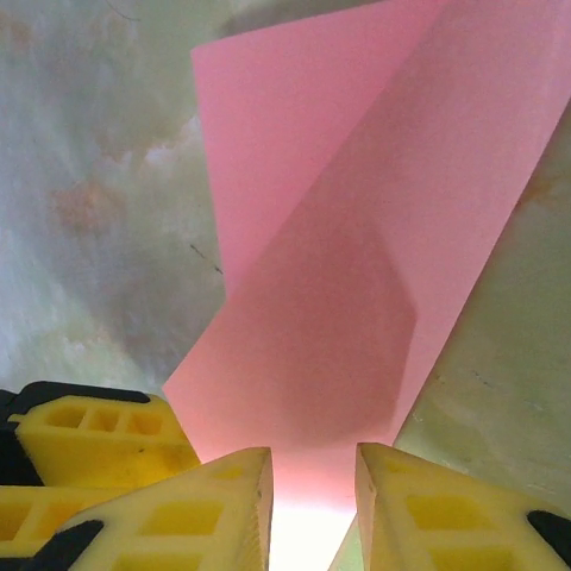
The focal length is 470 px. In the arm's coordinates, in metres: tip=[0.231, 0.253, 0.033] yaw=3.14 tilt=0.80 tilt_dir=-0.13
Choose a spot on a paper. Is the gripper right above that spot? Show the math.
Paper: at (319, 351)
Spot straight below the gripper: (378, 421)
Offset right in the picture ≈ -0.018 m
Offset up in the picture ≈ 0.012 m
Picture right, in the arm's axes = (cos(yaw), sin(yaw)) = (cos(3.14), sin(3.14)) = (-1.000, 0.002)
Picture up, in the arm's axes = (-sin(yaw), cos(yaw)) = (-0.002, -1.000)
Move = offset right × picture right + offset up × picture up = -0.018 × (-1.000, 0.002) + 0.012 × (-0.002, -1.000) = (0.018, -0.012) m
New position = tip + move = (0.231, 0.253) + (0.018, -0.012) = (0.249, 0.241) m
Length of the move = √(0.018² + (-0.012)²) = 0.022 m
Lined up (within 0.02 m)? 0.022 ≥ 0.02, so no
